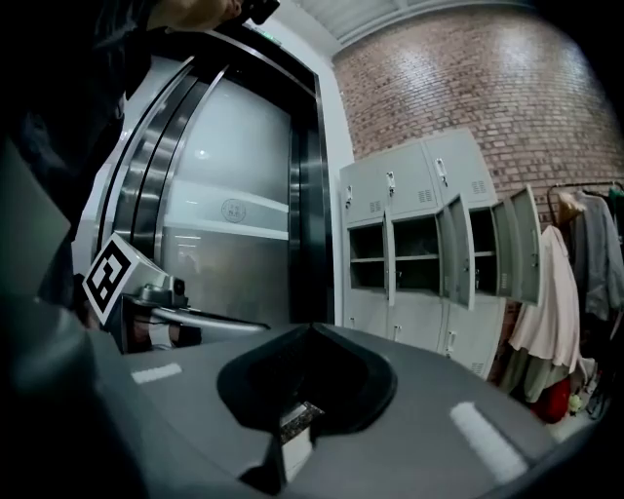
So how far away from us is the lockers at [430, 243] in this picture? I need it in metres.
0.803 metres
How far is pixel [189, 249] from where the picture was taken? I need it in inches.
23.5 inches
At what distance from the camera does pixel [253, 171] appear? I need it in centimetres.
85.7 centimetres
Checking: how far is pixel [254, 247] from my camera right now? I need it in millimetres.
835 millimetres
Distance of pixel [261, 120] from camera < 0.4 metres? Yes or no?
no
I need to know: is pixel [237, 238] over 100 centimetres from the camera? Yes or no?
no
